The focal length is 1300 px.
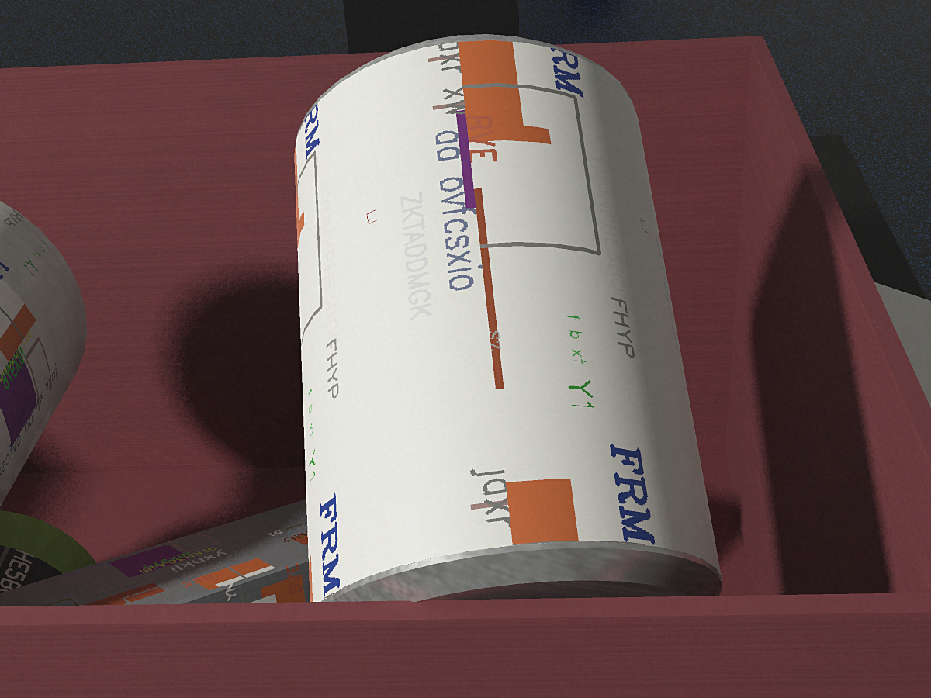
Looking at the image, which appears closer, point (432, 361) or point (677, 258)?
point (432, 361)

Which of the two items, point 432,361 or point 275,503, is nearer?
point 432,361

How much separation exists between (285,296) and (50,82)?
108 mm

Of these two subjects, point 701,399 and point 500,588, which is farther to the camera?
point 701,399

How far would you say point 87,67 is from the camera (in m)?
0.429

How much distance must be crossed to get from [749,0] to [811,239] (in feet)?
9.141

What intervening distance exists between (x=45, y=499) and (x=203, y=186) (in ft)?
0.485

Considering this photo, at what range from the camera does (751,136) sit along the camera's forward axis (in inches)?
16.44

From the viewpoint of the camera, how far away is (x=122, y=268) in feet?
1.535

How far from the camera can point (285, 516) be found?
37.2cm

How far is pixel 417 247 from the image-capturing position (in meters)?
0.229

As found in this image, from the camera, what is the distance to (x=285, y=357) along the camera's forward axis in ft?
1.595

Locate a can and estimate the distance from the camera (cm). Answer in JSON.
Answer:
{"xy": [490, 337], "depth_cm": 21.8}

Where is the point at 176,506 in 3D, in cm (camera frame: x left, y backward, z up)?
(11.1, -49.8, -6.0)

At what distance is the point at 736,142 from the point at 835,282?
0.142 metres

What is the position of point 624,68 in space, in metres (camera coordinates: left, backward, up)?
(-0.051, -0.420, 0.091)

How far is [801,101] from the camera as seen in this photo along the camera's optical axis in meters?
2.436

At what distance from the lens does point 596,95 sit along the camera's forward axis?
25.2cm
